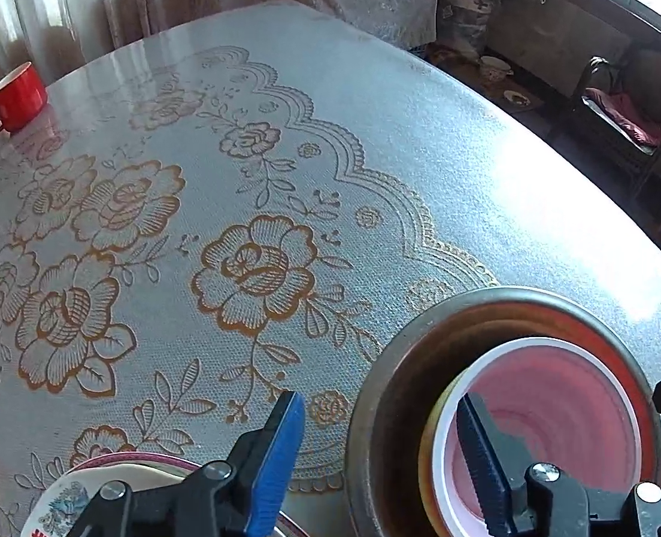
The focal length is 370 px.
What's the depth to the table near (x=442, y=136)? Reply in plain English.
I'd estimate 33.6 cm.
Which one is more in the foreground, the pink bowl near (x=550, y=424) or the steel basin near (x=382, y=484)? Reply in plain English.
The steel basin, it seems.
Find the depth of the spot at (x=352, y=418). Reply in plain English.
The camera is 14.7 cm from the spot at (x=352, y=418).
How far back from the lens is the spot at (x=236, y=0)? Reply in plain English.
Approximately 125.6 cm.
